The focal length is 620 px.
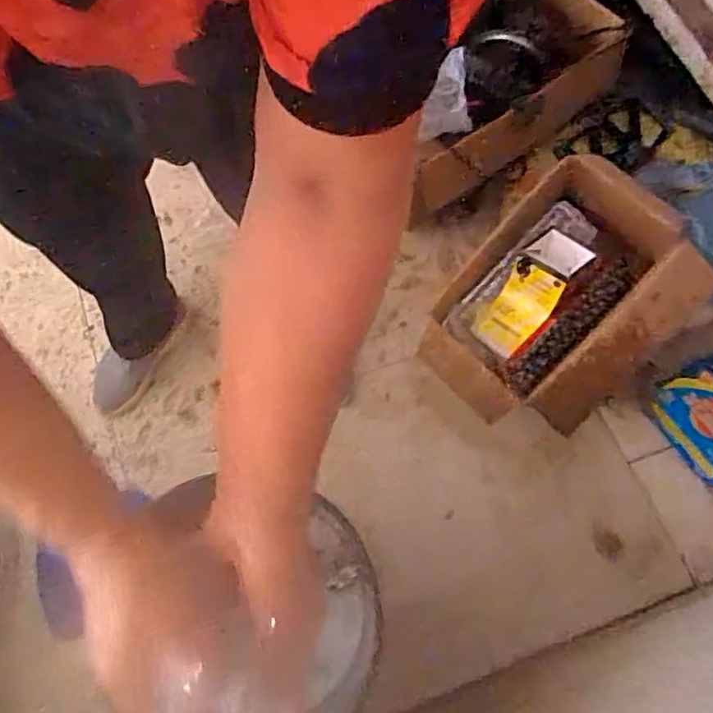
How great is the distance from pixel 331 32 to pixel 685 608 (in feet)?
3.574

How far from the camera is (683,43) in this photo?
1.100 metres

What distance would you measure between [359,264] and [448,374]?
2.243 feet

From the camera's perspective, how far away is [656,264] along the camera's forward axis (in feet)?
3.216

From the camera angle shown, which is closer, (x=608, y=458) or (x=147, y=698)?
(x=147, y=698)

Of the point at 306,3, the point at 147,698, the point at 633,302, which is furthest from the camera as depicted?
the point at 633,302

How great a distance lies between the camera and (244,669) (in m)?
0.751

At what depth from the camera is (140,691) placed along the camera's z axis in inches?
29.21

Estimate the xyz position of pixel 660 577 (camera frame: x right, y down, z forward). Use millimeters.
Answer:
(485, 351, 1043)

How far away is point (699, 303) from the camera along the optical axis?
3.176ft

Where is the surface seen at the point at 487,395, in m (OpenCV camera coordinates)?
(0.192, 0.055, 0.934)

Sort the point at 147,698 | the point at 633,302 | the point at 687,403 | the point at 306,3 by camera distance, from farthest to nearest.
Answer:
the point at 687,403
the point at 633,302
the point at 147,698
the point at 306,3

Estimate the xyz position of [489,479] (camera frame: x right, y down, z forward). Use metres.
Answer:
(0.232, 0.213, 1.121)

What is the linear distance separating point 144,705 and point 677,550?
845mm

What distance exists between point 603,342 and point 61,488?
81.6 cm

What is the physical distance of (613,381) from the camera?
3.186ft

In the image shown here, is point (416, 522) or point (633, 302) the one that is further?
point (416, 522)

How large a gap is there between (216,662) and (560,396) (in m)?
0.588

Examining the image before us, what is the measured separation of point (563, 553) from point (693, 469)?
26.7cm

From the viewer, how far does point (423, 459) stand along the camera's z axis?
113.0 centimetres

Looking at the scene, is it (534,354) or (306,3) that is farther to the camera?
(534,354)

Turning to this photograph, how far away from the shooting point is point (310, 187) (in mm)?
301

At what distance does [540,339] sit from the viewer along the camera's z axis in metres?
1.007
